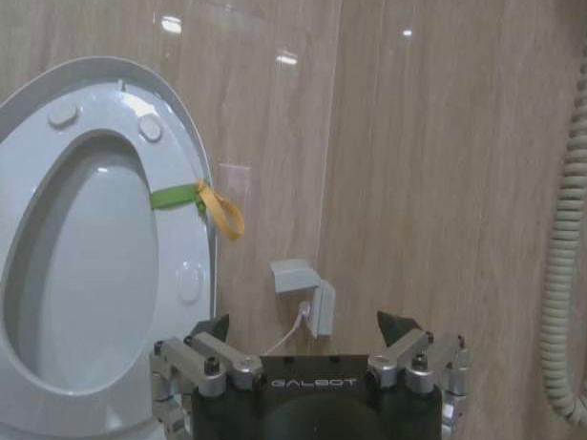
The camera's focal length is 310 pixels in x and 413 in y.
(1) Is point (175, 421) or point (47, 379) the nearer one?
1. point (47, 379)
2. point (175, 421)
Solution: 2. point (175, 421)
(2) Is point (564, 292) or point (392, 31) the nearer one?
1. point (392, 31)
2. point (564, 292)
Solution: 2. point (564, 292)
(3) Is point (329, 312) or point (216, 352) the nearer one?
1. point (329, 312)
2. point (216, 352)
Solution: 2. point (216, 352)
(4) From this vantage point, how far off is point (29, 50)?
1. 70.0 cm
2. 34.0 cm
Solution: 1. 70.0 cm
